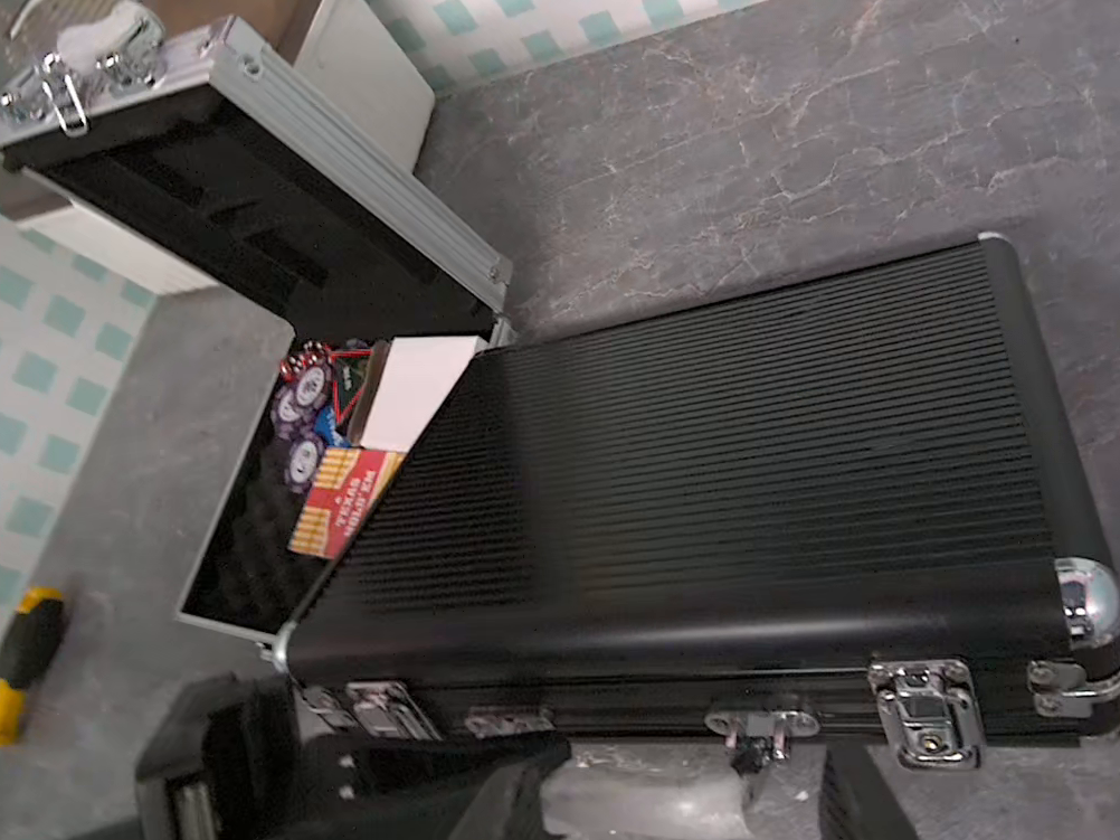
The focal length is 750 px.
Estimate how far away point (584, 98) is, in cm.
59.8
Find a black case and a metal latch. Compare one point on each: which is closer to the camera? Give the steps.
Black case: pixel (753, 518), depth ≈ 23.5 cm
Metal latch: pixel (924, 690), depth ≈ 19.2 cm
Comparison: 19.2 < 23.5
Answer: metal latch
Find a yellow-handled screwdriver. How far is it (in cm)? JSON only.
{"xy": [38, 625], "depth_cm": 57.5}
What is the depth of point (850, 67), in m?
0.495
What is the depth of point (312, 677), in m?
0.262
